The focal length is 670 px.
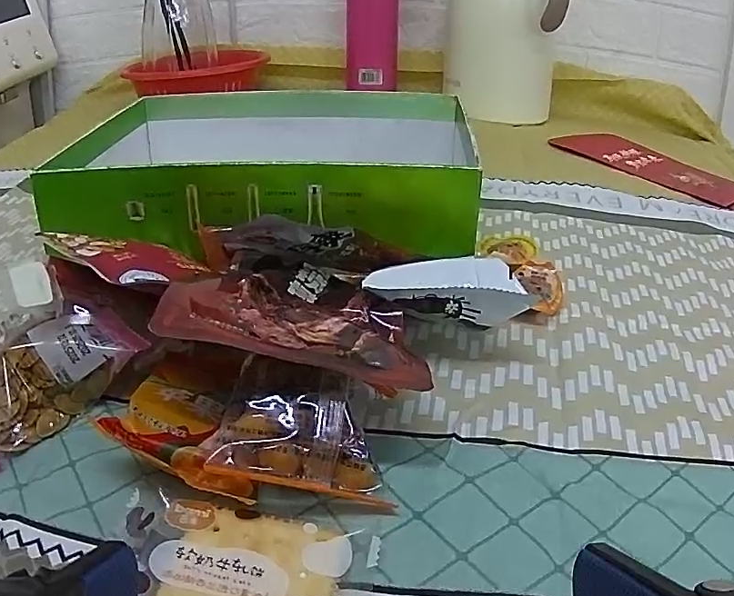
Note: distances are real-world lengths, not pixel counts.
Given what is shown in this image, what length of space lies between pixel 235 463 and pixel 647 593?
167 mm

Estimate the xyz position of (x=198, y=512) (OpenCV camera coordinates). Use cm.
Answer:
(-5.9, 7.5, 22.5)

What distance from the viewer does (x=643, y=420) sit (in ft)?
0.962

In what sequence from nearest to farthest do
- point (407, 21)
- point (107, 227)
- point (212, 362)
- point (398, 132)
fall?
point (212, 362) < point (107, 227) < point (398, 132) < point (407, 21)

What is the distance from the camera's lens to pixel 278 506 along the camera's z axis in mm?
243

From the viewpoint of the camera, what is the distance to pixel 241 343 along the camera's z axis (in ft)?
0.782

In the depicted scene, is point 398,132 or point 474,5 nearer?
point 398,132

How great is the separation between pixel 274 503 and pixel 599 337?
0.658 ft

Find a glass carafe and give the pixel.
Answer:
(195, 14)

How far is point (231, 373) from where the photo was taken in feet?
0.998

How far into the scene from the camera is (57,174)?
1.271 ft

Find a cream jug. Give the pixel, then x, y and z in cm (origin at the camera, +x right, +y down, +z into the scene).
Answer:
[505,15], at (15.4, -32.2, 70.9)

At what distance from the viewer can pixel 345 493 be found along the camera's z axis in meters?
0.240

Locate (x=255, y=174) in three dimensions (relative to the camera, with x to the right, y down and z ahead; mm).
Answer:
(-64, -72, 383)

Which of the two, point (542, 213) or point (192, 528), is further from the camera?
point (542, 213)

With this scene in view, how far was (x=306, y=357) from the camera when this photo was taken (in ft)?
0.826

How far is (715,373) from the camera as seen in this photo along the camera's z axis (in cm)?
32.5

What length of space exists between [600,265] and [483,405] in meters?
0.181

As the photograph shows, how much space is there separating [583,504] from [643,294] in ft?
0.640
